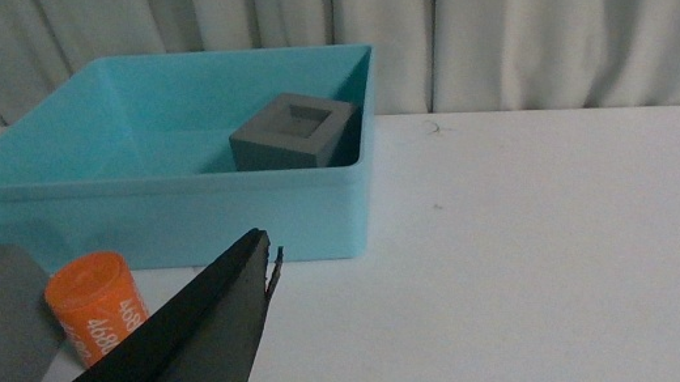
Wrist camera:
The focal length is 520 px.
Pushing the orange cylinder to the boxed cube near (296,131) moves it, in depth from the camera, farther
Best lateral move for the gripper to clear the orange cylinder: right.
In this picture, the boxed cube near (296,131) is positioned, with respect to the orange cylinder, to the right.
